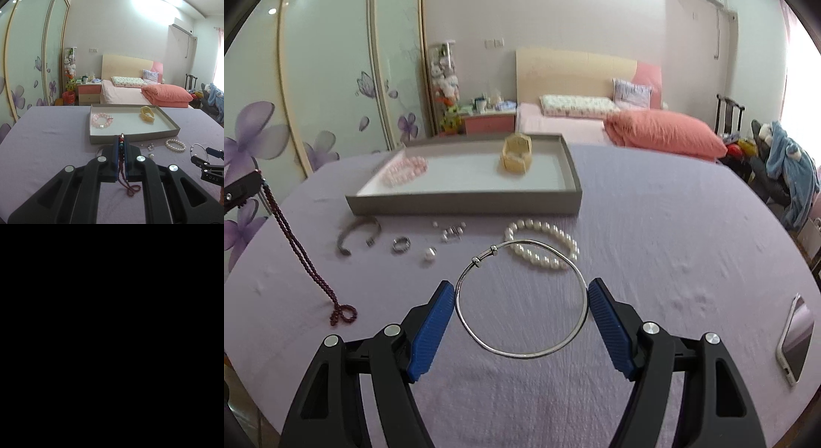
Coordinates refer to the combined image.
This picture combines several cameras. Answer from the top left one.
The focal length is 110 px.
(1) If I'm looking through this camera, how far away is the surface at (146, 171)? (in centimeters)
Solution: 6.0
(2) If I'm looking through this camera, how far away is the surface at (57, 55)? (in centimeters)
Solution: 158.8
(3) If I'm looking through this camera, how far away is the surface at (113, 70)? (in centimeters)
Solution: 214.0
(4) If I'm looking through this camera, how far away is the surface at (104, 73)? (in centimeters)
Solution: 213.5
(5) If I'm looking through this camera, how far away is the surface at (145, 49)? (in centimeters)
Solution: 206.1
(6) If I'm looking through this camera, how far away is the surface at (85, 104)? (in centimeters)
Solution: 210.6
